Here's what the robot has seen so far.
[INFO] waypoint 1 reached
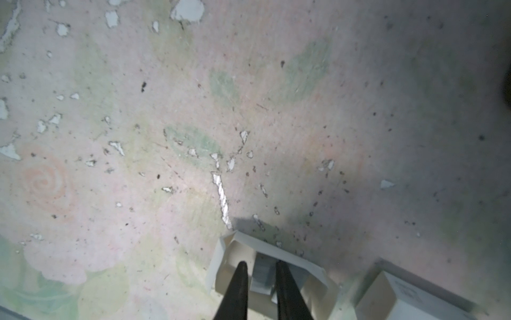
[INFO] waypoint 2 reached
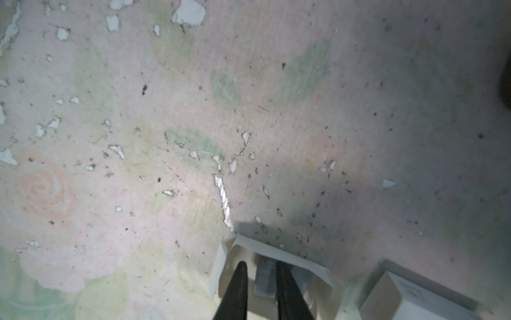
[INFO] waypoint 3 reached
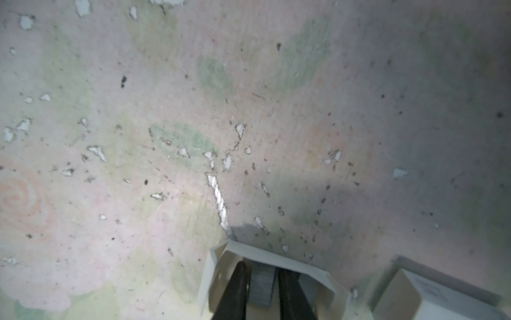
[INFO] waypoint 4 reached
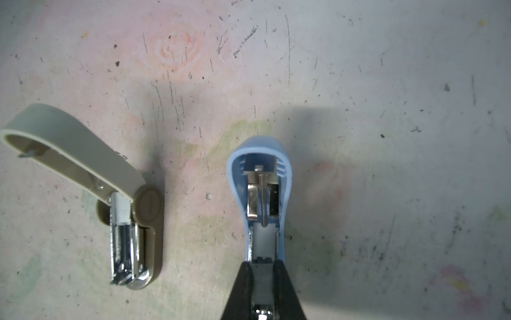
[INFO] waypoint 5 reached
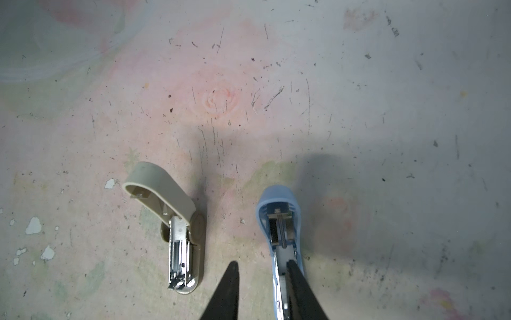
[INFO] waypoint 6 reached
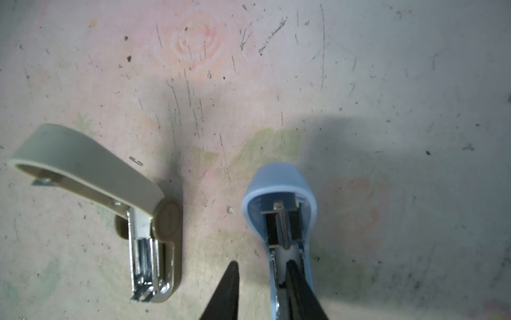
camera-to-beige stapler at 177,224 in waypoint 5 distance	15 cm
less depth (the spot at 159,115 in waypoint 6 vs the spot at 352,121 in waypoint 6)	the spot at 352,121 in waypoint 6
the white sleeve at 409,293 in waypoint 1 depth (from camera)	9 cm
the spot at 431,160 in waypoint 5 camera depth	14 cm
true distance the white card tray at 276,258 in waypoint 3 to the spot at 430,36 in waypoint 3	11 cm
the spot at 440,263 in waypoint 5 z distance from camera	13 cm
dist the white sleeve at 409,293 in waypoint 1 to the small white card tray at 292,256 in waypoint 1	6 cm
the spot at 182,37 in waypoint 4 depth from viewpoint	14 cm
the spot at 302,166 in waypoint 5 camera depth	16 cm
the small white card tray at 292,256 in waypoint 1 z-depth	10 cm
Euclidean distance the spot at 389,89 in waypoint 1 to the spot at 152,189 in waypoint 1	14 cm
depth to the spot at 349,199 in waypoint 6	11 cm
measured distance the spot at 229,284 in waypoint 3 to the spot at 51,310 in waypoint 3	13 cm
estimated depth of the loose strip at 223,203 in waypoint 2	10 cm
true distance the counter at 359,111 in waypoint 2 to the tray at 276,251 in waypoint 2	8 cm
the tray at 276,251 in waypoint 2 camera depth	10 cm
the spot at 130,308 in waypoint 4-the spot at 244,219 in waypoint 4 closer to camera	the spot at 244,219 in waypoint 4
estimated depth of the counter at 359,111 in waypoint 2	9 cm
